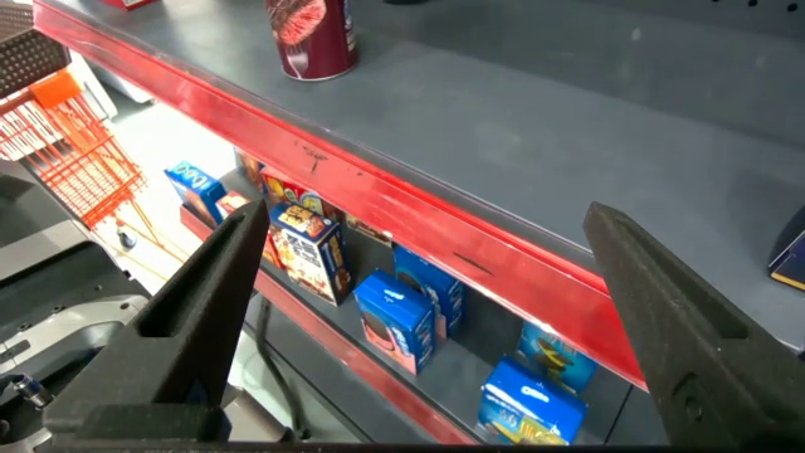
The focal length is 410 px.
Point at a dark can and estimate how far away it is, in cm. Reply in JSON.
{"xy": [311, 23], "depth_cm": 31.4}
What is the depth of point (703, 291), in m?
0.084
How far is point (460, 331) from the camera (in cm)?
62.9
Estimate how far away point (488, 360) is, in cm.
59.5
